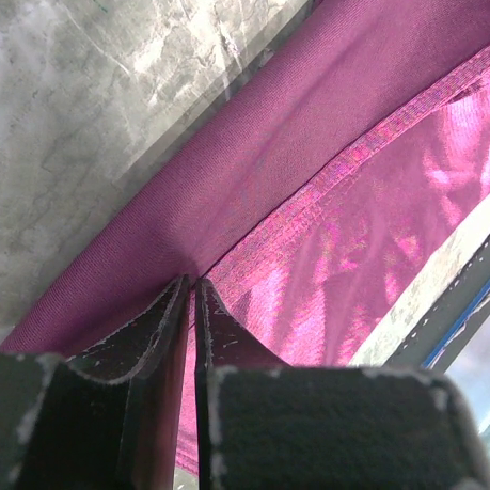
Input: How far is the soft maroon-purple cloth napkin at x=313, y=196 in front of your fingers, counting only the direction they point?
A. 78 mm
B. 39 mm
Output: B.
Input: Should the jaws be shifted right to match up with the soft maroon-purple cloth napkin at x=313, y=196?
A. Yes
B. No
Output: A.
